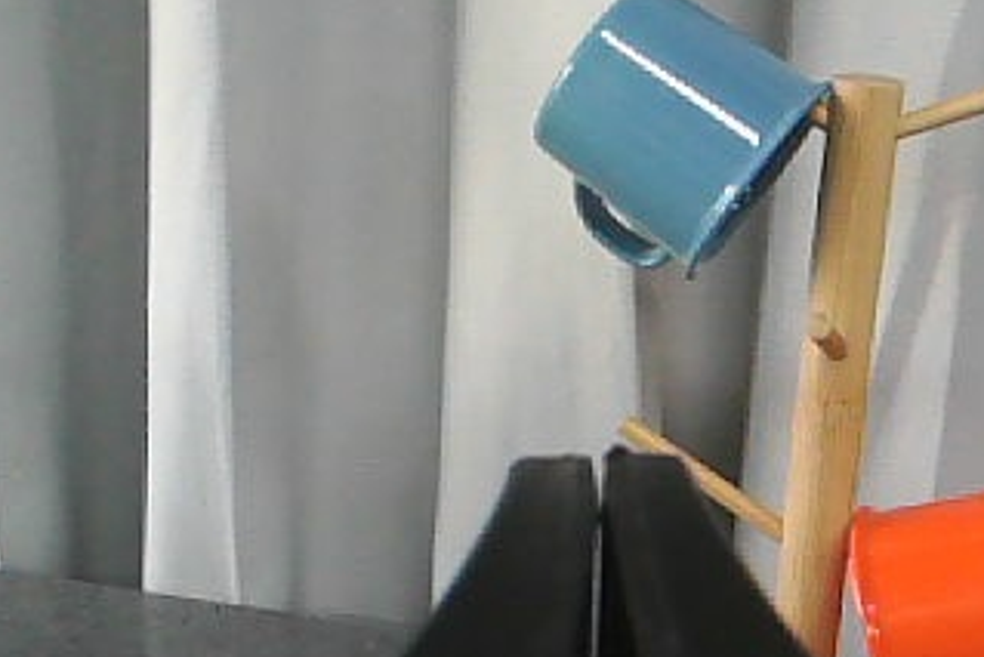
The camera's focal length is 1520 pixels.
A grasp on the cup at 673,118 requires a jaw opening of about 7.1 cm.
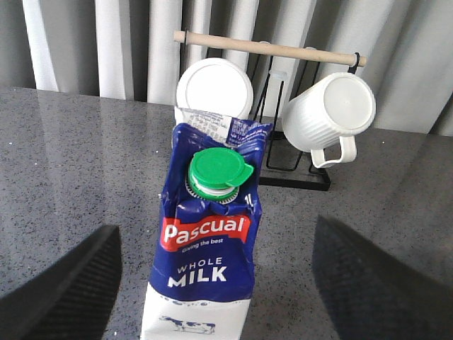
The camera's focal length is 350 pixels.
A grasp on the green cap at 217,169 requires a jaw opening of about 3.1 cm.
